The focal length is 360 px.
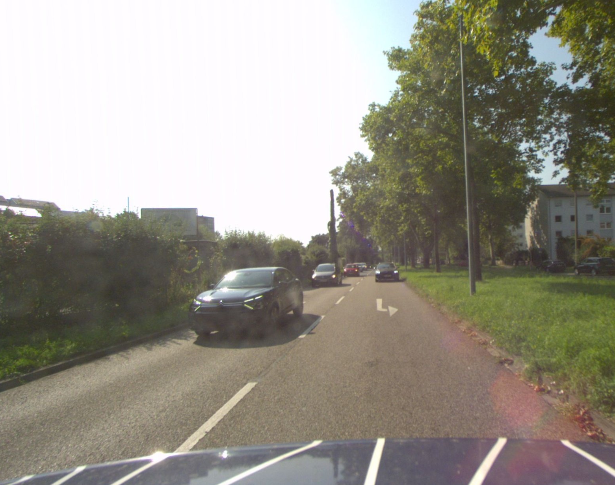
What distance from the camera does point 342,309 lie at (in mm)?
12642

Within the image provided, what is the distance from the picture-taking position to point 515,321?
21.1 feet

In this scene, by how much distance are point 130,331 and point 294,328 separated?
3.93m

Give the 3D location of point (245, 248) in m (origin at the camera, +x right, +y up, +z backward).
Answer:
(-2.63, -0.32, -17.96)

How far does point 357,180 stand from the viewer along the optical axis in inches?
1827

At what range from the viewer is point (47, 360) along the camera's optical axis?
22.8 ft

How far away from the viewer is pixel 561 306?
703 centimetres

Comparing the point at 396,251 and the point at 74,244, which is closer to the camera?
the point at 74,244

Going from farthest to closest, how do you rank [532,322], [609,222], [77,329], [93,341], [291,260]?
[609,222] > [291,260] > [77,329] > [93,341] > [532,322]

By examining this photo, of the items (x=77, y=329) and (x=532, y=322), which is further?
(x=77, y=329)

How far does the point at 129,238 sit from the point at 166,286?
7.60 feet

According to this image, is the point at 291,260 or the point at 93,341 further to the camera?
the point at 291,260

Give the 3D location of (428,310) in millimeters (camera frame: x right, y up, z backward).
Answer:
(3834, -2133, -10560)

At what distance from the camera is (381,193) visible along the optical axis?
93.3 ft

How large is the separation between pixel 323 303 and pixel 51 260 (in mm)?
8434

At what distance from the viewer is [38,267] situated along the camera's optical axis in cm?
965

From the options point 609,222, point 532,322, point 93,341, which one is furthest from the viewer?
point 609,222

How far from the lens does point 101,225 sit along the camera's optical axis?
1130 cm

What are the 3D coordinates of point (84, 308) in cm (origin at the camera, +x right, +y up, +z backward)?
(-559, -177, -1079)

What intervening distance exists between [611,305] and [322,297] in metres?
12.1

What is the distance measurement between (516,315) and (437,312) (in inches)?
170

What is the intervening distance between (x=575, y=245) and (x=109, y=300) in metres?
50.9

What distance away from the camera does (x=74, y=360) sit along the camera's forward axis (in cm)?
715
